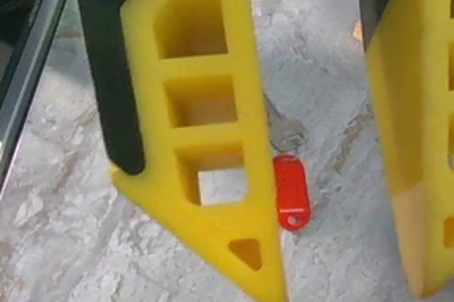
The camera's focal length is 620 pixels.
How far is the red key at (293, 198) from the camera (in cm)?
38.9
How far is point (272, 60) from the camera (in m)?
0.418
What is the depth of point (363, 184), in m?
0.378
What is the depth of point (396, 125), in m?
0.123
